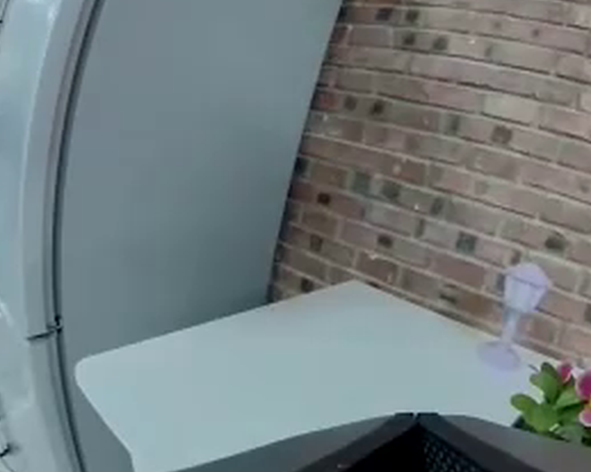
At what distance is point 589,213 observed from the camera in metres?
0.485

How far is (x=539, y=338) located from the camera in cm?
55.5

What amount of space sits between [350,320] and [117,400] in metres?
0.386

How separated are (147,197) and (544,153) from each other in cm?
71.6

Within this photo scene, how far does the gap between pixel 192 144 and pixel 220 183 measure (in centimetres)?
9.8

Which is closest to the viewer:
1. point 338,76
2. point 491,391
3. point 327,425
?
point 327,425

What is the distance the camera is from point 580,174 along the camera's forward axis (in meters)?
0.493

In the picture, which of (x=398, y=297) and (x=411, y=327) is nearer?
(x=411, y=327)

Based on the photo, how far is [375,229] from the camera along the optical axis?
2.537ft

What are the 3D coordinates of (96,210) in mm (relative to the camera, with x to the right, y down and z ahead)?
(-294, -36, 510)

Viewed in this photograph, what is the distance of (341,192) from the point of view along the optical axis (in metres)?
0.824

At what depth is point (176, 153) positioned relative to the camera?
1.915 feet

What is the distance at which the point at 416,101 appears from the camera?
0.695 m

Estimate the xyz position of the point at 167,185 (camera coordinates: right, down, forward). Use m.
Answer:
(-0.214, -0.082, 0.592)

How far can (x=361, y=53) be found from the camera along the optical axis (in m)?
0.775

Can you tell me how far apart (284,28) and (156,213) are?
1.384ft

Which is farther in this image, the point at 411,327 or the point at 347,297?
the point at 347,297

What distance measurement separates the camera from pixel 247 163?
709 millimetres

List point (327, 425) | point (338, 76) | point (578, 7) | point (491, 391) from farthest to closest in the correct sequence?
point (338, 76), point (578, 7), point (491, 391), point (327, 425)

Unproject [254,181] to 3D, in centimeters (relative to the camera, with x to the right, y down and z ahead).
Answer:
(-8.7, -11.4, 74.1)

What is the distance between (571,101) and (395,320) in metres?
0.562

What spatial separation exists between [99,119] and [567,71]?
80.4 cm

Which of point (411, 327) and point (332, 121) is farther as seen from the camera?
point (332, 121)
